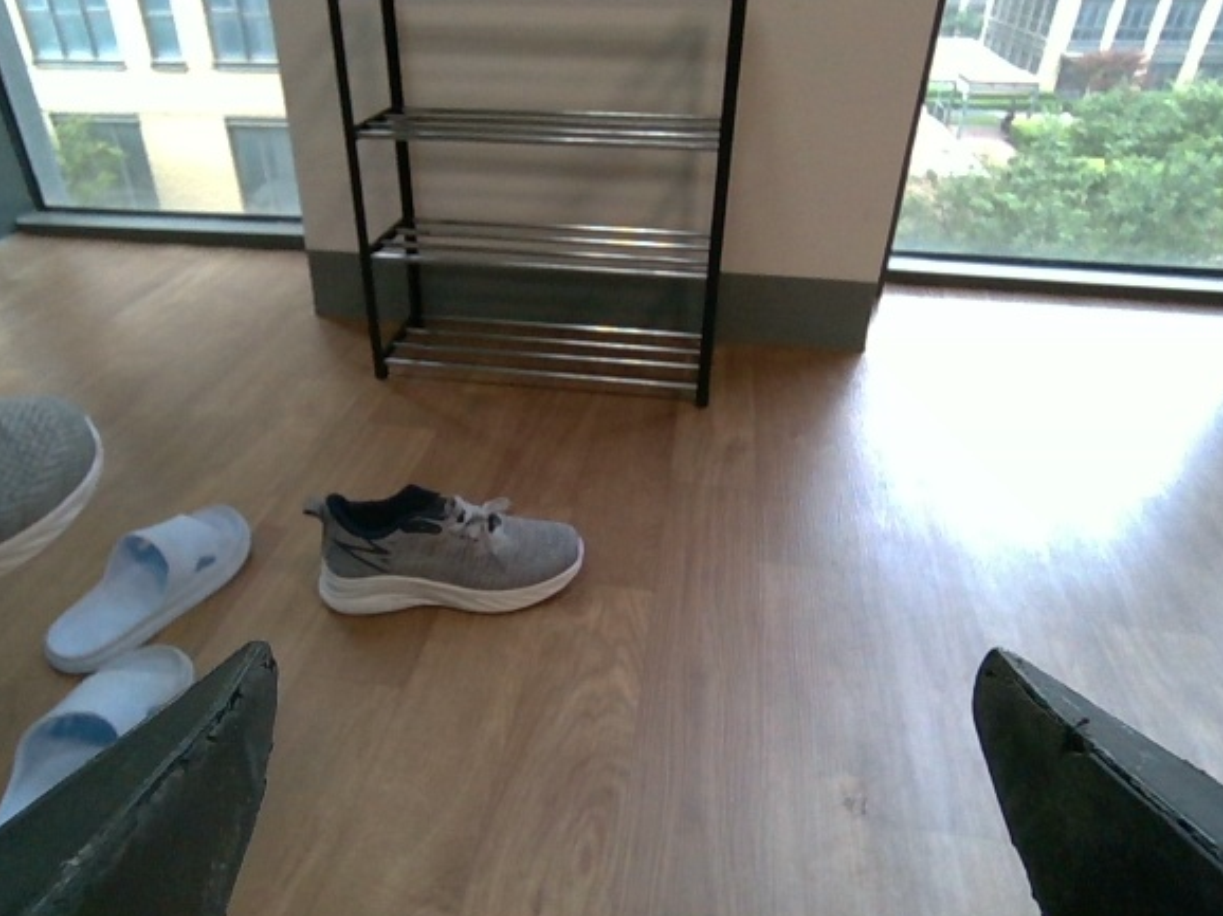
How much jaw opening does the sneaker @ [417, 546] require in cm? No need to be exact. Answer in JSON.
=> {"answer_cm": 11}
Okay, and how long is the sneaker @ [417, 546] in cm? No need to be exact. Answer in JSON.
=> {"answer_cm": 26}
